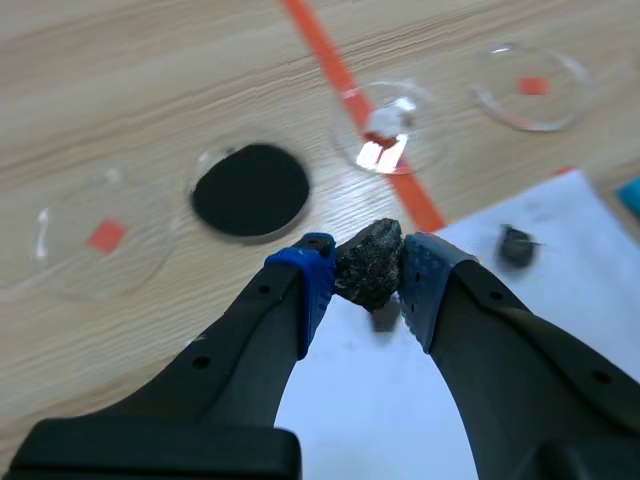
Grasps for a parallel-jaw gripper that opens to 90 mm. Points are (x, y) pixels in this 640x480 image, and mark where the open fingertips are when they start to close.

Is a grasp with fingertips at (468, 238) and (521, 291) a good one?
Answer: No

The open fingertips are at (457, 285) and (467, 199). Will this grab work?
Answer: No

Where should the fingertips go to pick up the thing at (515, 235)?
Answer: [[485, 225], [537, 277]]

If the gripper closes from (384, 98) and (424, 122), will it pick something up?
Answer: Yes

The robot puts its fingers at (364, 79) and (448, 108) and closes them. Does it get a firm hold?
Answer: No

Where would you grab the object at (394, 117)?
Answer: [[361, 110], [417, 136]]

